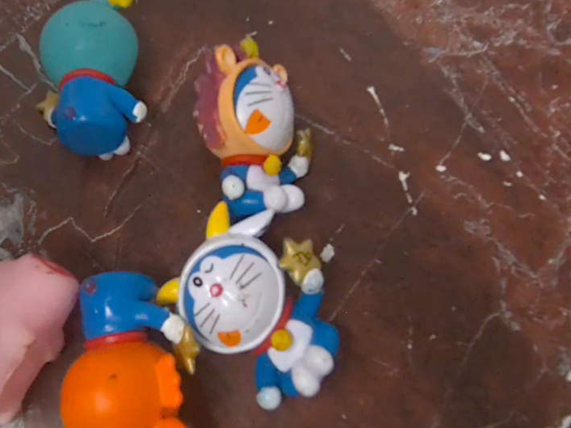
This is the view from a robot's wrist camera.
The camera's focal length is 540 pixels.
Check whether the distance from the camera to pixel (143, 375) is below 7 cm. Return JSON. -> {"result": false}
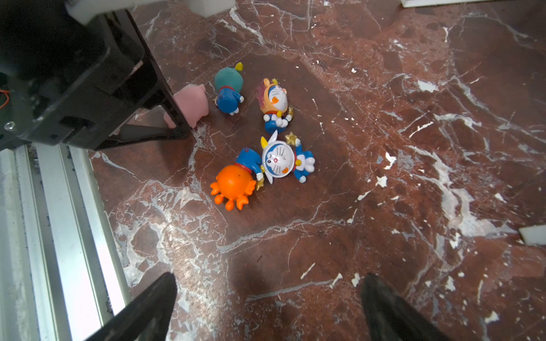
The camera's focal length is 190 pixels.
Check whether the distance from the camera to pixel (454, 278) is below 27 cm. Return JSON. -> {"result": true}
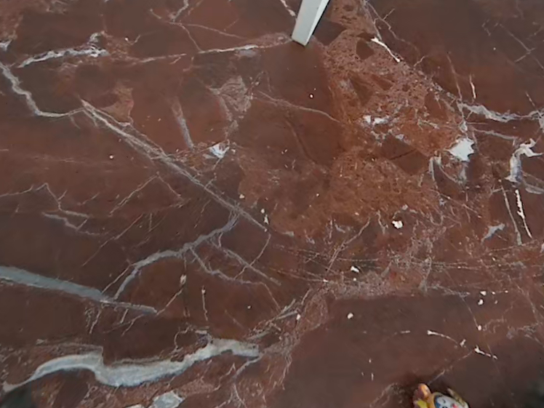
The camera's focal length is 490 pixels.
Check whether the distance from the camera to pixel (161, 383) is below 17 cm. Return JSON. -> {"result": false}
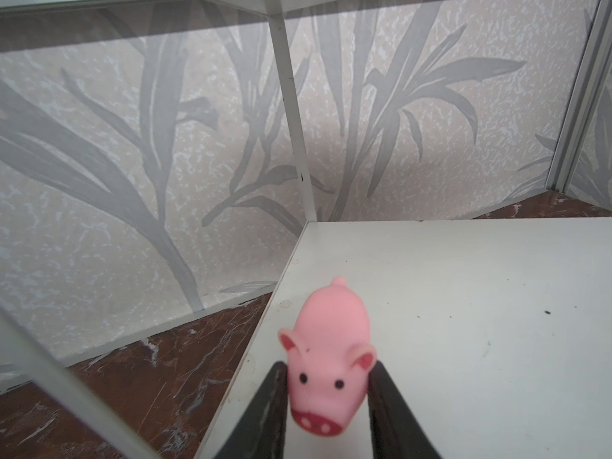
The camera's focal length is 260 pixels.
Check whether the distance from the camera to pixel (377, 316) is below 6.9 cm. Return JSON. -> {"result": false}
